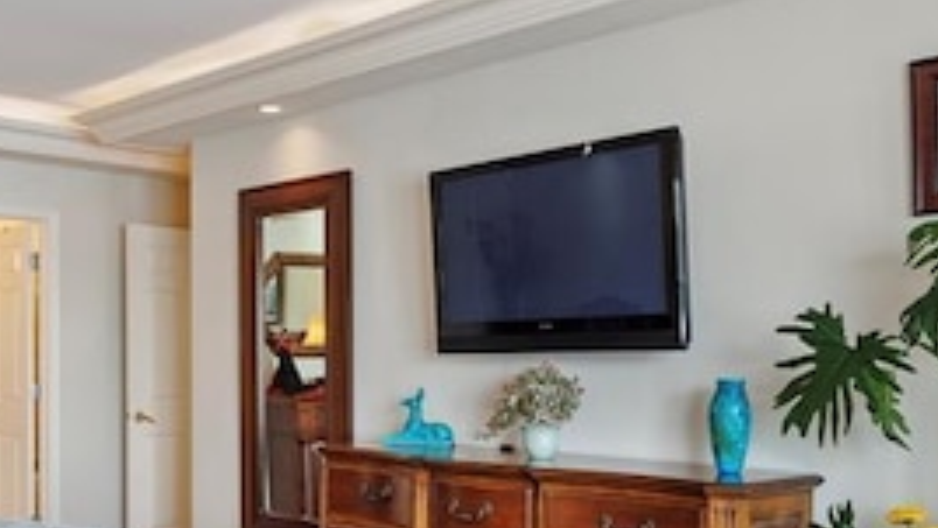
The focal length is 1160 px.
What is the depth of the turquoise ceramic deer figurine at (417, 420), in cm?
431.6
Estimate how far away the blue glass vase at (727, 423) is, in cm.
332.2
